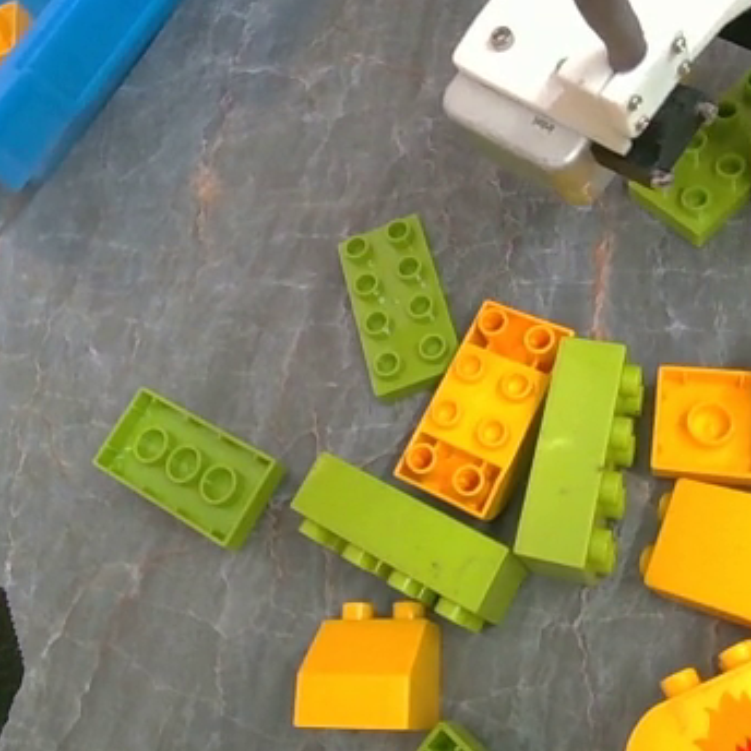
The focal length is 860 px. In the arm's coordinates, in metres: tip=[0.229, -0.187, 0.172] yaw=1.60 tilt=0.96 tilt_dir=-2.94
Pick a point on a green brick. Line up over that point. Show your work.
Green brick: pixel (180, 461)
Spot straight below the gripper: (587, 708)
Gap right in the picture ≈ -0.130 m
Gap up in the picture ≈ 0.079 m
Picture right, in the arm's axes = (cos(yaw), sin(yaw)) = (cos(1.60), sin(1.60)) = (-0.029, 1.000)
Picture up, in the arm's axes = (-sin(yaw), cos(yaw)) = (-1.000, -0.029)
Move = gap right * picture right + gap up * picture up = -0.130 * (-0.029, 1.000) + 0.079 * (-1.000, -0.029) = (-0.075, -0.132) m
New position = tip + move = (0.229, -0.187) + (-0.075, -0.132) = (0.154, -0.319) m
Distance to move = sqrt((-0.075)^2 + (-0.132)^2) = 0.152 m
Lined up to begin with (within 0.02 m)? 0.152 >= 0.02, so no
